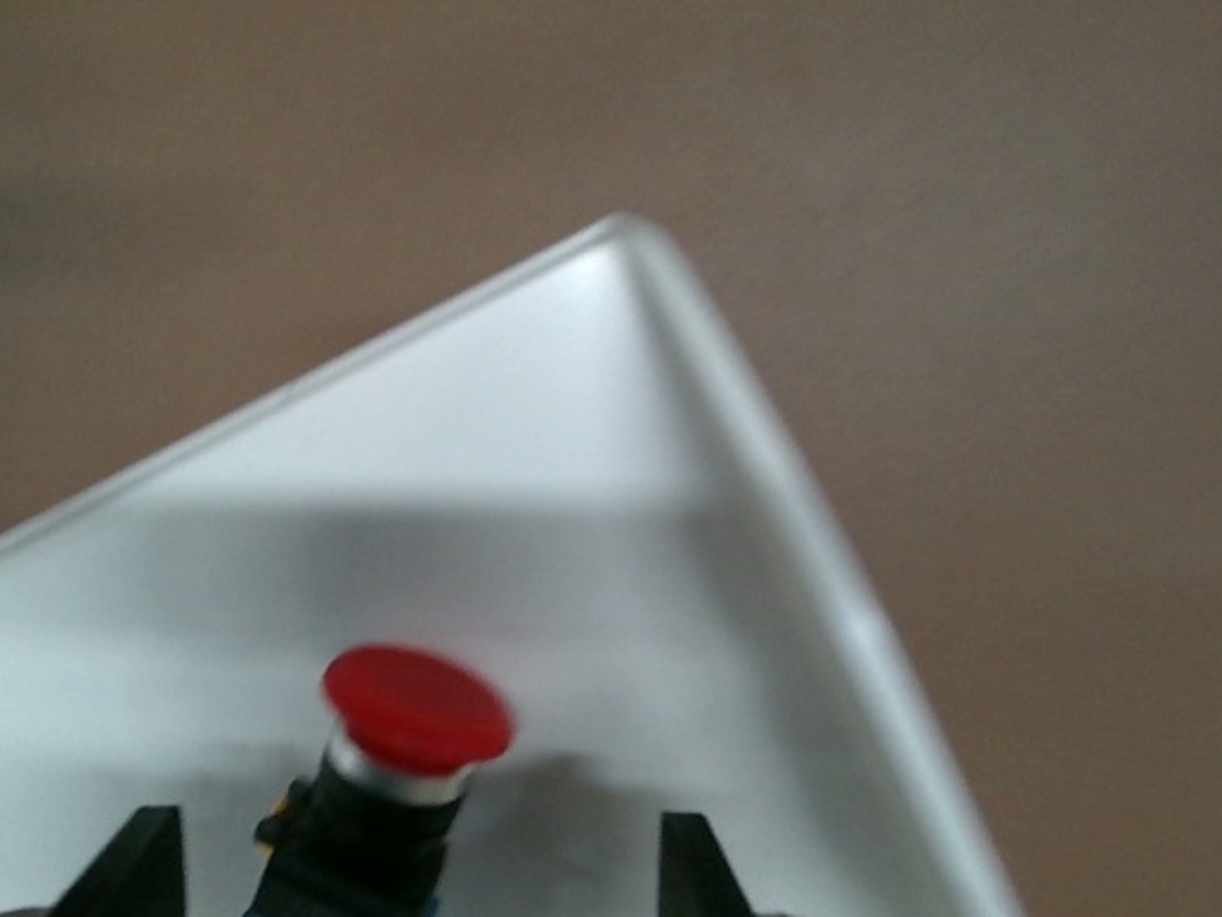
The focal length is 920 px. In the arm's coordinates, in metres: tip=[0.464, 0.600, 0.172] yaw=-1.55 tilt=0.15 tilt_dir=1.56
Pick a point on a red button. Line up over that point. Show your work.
Red button: pixel (429, 719)
Spot straight below the gripper: (446, 807)
Error right in the picture ≈ -0.005 m
Error up in the picture ≈ 0.015 m
Picture right, in the arm's axes = (cos(yaw), sin(yaw)) = (cos(-1.55), sin(-1.55)) = (0.021, -1.000)
Picture up, in the arm's axes = (-sin(yaw), cos(yaw)) = (1.000, 0.021)
Move = error right × picture right + error up × picture up = -0.005 × (0.021, -1.000) + 0.015 × (1.000, 0.021) = (0.015, 0.005) m
Target = tip + move = (0.464, 0.600) + (0.015, 0.005) = (0.479, 0.605) m
Length of the move = √(0.015² + 0.005²) = 0.016 m
Lined up before moving (within 0.02 m)? 0.016 < 0.02, so yes
